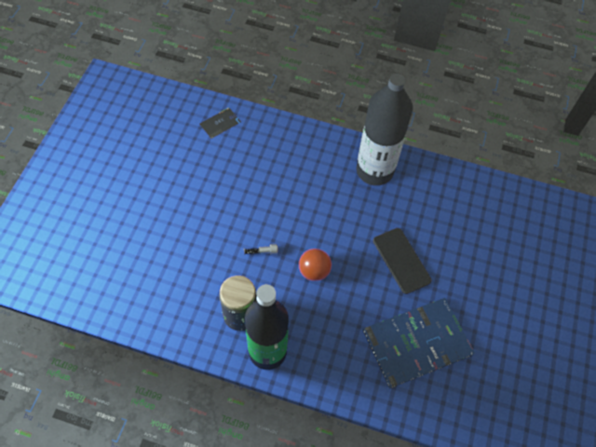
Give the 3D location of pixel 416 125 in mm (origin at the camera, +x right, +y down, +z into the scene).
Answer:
(459, -380, 2559)

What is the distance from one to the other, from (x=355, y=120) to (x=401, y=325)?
136.6 centimetres

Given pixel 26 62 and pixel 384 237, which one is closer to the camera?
pixel 384 237

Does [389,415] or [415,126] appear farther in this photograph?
[415,126]

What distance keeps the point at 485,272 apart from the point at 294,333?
16.93 inches

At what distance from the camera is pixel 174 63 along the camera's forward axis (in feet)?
8.75

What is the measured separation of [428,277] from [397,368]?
0.21 metres

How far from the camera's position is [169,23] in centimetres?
276.8

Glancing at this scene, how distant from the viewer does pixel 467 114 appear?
259.3 centimetres

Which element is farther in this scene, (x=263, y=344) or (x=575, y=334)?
(x=575, y=334)

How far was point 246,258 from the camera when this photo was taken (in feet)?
4.62

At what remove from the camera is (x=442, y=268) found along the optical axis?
1.41m

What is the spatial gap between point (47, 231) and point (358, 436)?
3.657 ft

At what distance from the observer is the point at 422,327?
1.33 meters

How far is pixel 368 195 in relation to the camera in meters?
1.49

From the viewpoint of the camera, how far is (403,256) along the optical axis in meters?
1.41

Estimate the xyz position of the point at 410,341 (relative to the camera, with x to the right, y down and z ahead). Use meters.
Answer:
(0.224, 0.235, 1.319)
